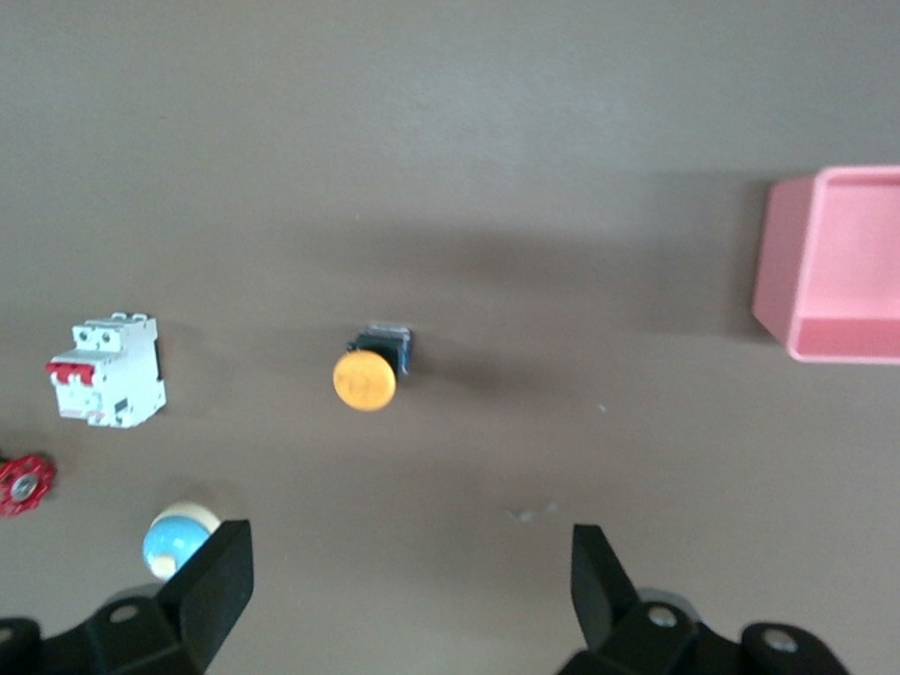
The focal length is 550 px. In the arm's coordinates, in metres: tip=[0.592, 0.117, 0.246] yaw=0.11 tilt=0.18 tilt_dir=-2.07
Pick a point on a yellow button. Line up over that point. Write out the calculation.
Yellow button: at (366, 377)
Where the gripper would land: (469, 333)
Offset right in the picture ≈ -0.060 m
Offset up in the picture ≈ -0.011 m
Picture right, in the arm's axes = (cos(yaw), sin(yaw)) = (cos(0.11), sin(0.11)) = (0.994, 0.110)
Picture up, in the arm's axes = (-sin(yaw), cos(yaw)) = (-0.110, 0.994)
Move = offset right × picture right + offset up × picture up = -0.060 × (0.994, 0.110) + (-0.011) × (-0.110, 0.994) = (-0.058, -0.018) m
Goal = tip + move = (0.592, 0.117) + (-0.058, -0.018) = (0.534, 0.099) m
Length of the move = √((-0.058)² + (-0.018)²) = 0.061 m
Lined up to begin with (within 0.02 m)? 0.061 ≥ 0.02, so no
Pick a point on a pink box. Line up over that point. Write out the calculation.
Pink box: at (837, 266)
Where the gripper would land: (469, 333)
Offset right in the picture ≈ 0.250 m
Offset up in the picture ≈ 0.052 m
Picture right, in the arm's axes = (cos(yaw), sin(yaw)) = (cos(0.11), sin(0.11)) = (0.994, 0.110)
Picture up, in the arm's axes = (-sin(yaw), cos(yaw)) = (-0.110, 0.994)
Move = offset right × picture right + offset up × picture up = 0.250 × (0.994, 0.110) + 0.052 × (-0.110, 0.994) = (0.243, 0.079) m
Goal = tip + move = (0.592, 0.117) + (0.243, 0.079) = (0.835, 0.196) m
Length of the move = √(0.243² + 0.079²) = 0.256 m
Lined up to begin with (within 0.02 m)? 0.256 ≥ 0.02, so no
